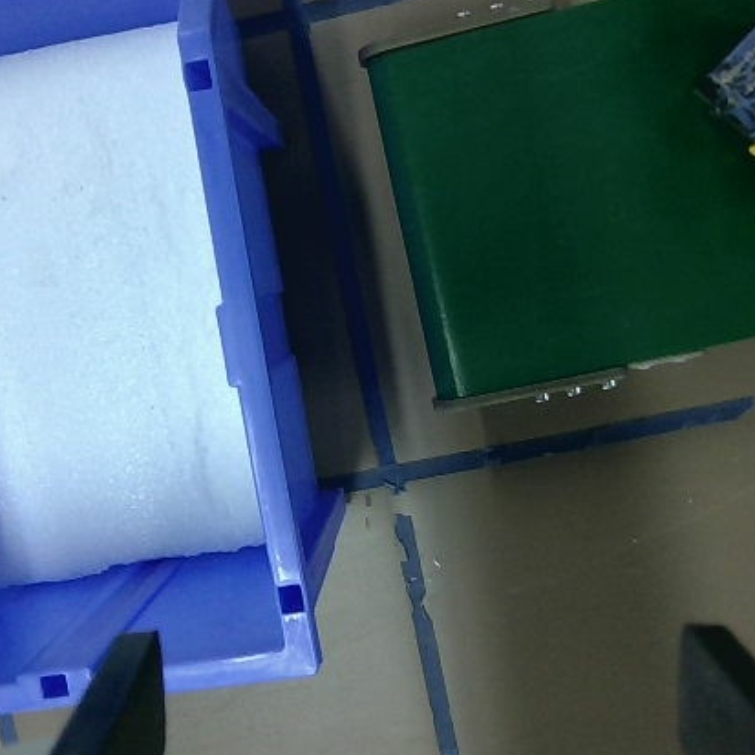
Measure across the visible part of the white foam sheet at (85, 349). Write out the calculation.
Physical size ≈ 25.3 cm
Endpoints: (32, 52), (124, 561)
Size in pixels = √((124 - 32)² + (561 - 52)²) = 517 px
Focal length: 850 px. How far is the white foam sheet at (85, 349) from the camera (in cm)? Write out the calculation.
Distance from the camera = focal length · physical size / size in pixels = 850 · 25.3 / 517 = 41.6 cm
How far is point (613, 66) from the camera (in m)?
0.35
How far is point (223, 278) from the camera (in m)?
0.30
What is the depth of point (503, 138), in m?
0.35
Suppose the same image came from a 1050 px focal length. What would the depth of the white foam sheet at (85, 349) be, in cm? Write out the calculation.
Distance from the camera = focal length · physical size / size in pixels = 1050 · 25.3 / 517 = 51.4 cm
